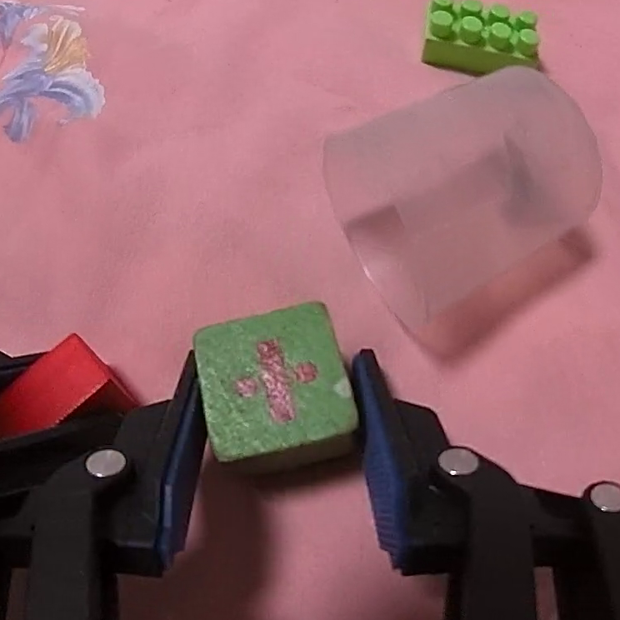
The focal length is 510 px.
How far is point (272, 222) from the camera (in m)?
0.145
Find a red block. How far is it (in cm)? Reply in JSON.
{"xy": [69, 380], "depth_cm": 11.4}
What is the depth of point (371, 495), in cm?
9.2
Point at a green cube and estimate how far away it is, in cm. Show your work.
Position in the image: (277, 398)
Opposite edges: (203, 407), (347, 374)
Span in pixels = sqrt((347 - 203)^2 + (407 - 374)^2) = 148 px
Real span: about 2.9 cm
Distance from the camera = focal length * real span / span in pixels = 510 * 2.9 / 148 = 10.0 cm
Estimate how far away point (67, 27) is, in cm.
20.8
